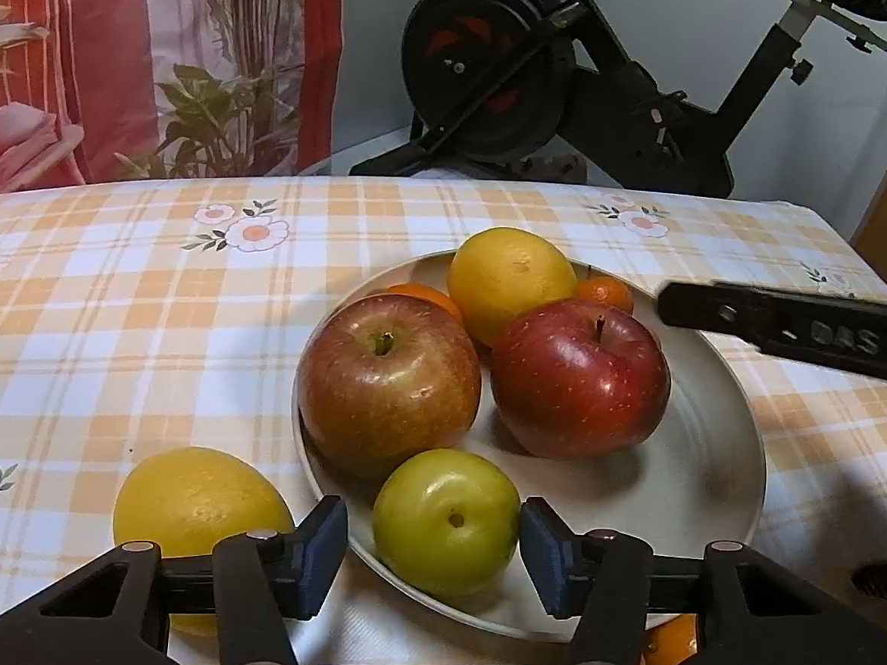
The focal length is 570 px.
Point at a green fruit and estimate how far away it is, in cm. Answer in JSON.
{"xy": [446, 513], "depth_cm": 14.8}
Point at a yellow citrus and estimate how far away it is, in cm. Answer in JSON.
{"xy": [185, 500], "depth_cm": 14.5}
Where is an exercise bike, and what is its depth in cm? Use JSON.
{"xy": [492, 76], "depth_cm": 115.8}
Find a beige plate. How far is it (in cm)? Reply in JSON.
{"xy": [690, 486], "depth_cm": 22.2}
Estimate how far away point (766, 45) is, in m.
0.766
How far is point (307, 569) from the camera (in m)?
0.103
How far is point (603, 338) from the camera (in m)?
0.195
